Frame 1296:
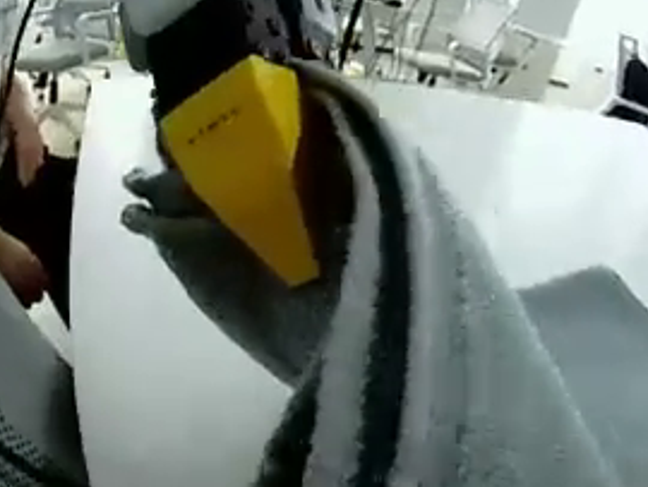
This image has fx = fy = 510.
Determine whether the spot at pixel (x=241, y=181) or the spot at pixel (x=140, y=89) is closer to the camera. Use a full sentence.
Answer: Of the two, the spot at pixel (x=241, y=181) and the spot at pixel (x=140, y=89), the one nearest the camera is the spot at pixel (x=241, y=181).
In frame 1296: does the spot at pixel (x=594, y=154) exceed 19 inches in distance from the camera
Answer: Yes.
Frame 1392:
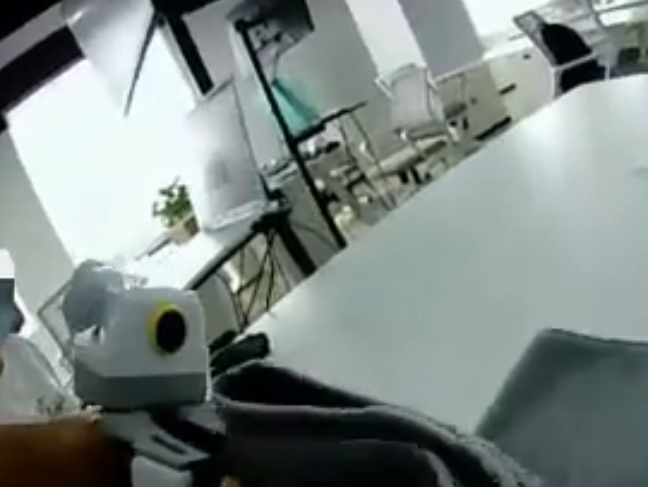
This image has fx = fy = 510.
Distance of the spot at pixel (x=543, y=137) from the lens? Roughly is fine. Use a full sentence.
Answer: Relative to the camera, the spot at pixel (x=543, y=137) sits at a depth of 34 inches.
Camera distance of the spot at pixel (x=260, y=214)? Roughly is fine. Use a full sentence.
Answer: The spot at pixel (x=260, y=214) appears at a camera distance of 35 inches.
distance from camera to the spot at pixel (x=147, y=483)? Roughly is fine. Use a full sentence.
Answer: Measured from the camera, the spot at pixel (x=147, y=483) is 8 inches away.
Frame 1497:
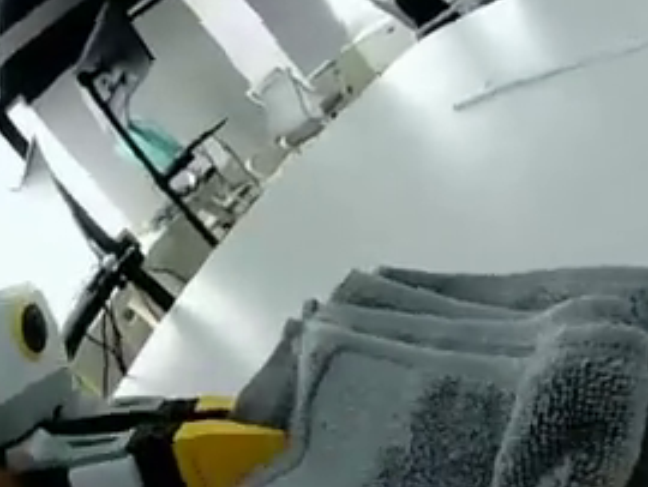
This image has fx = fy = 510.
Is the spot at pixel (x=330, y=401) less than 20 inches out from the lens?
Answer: Yes.
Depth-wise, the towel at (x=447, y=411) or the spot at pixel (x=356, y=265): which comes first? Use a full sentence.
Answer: Between the spot at pixel (x=356, y=265) and the towel at (x=447, y=411), the nearer to the camera turns out to be the towel at (x=447, y=411).
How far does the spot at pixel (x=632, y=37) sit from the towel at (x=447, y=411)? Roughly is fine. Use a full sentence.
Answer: Measured point to point, the towel at (x=447, y=411) and the spot at pixel (x=632, y=37) are 15 inches apart.
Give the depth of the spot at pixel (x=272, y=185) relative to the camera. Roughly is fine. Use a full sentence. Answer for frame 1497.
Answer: Measured from the camera, the spot at pixel (x=272, y=185) is 34 inches away.
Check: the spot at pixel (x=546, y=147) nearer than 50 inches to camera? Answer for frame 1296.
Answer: Yes.
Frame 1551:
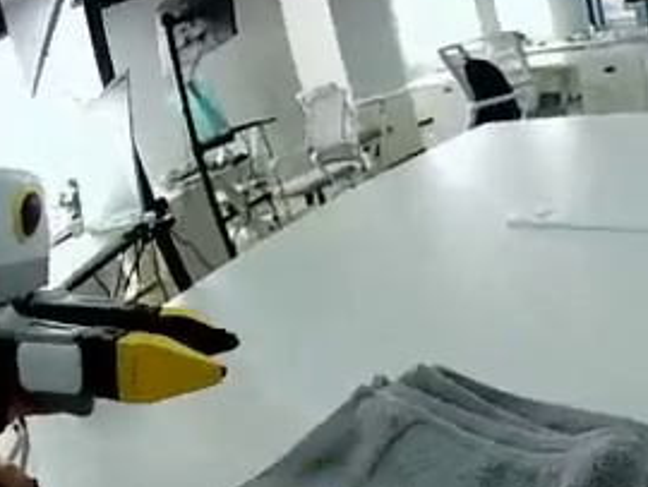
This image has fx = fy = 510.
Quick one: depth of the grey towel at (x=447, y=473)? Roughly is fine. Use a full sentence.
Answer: The camera sees the grey towel at (x=447, y=473) at a depth of 9 inches.
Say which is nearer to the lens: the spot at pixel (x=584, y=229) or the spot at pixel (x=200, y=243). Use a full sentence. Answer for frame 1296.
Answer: Between the spot at pixel (x=584, y=229) and the spot at pixel (x=200, y=243), the lens is nearest to the spot at pixel (x=200, y=243).
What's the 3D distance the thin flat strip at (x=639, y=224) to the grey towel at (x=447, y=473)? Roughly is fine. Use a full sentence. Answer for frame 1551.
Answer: Measured in 3D, the distance from the thin flat strip at (x=639, y=224) to the grey towel at (x=447, y=473) is 14 inches.
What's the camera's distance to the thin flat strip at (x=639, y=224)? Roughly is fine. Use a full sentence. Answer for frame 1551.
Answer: The thin flat strip at (x=639, y=224) has a depth from the camera of 17 inches.
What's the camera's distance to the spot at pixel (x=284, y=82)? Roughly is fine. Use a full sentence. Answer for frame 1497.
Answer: The spot at pixel (x=284, y=82) is at a depth of 134 inches.
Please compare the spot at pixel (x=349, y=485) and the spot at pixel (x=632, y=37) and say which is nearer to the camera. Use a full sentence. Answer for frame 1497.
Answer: Of the spot at pixel (x=349, y=485) and the spot at pixel (x=632, y=37), the shallower in depth is the spot at pixel (x=349, y=485).
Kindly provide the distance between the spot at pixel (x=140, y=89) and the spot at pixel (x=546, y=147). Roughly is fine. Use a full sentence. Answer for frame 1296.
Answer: Measured in 3D, the distance from the spot at pixel (x=140, y=89) to the spot at pixel (x=546, y=147) is 22 inches.
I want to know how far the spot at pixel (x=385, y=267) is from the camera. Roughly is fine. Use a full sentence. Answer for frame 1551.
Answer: Along the camera's viewing axis, the spot at pixel (x=385, y=267) is 22 inches out.
